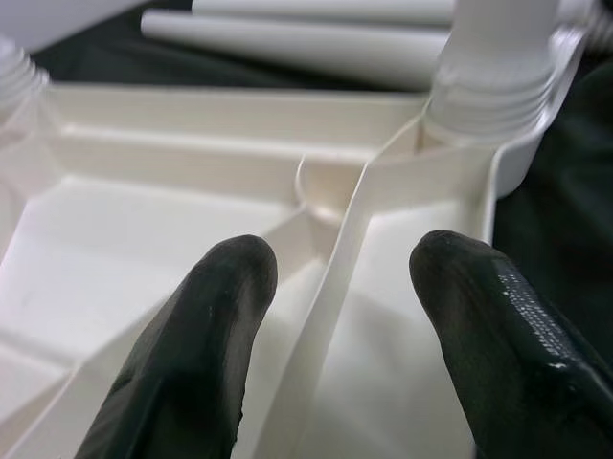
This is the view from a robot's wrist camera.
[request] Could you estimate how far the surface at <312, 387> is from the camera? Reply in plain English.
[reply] Seen from the camera, the surface at <312, 387> lies at a depth of 152 mm.
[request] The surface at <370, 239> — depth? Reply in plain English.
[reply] The surface at <370, 239> has a depth from the camera of 193 mm.
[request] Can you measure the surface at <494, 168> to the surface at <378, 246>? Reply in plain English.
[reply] A straight line from the surface at <494, 168> to the surface at <378, 246> would be 67 mm long.
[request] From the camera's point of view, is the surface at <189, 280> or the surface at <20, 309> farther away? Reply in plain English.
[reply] Looking at the surface at <20, 309> and the surface at <189, 280>, the one further back is the surface at <20, 309>.
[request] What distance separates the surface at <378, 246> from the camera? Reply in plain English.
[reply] In this image, the depth of the surface at <378, 246> is roughly 190 mm.
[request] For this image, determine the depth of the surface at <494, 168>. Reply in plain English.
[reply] The camera sees the surface at <494, 168> at a depth of 185 mm.
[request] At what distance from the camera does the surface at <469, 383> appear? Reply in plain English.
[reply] From the viewpoint of this photo, the surface at <469, 383> is 72 mm away.
